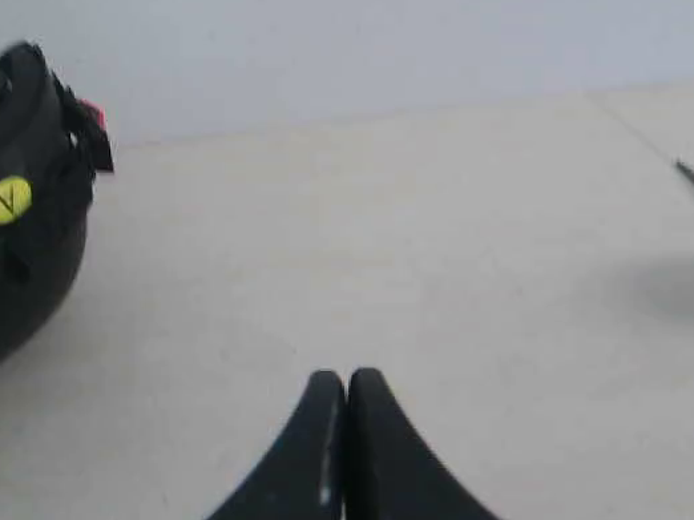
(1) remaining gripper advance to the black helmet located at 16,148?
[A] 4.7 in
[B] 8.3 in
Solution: B
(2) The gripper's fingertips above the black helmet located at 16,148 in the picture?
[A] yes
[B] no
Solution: B
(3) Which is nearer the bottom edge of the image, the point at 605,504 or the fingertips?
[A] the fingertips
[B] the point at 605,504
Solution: B
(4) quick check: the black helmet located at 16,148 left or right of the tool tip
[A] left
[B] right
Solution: A
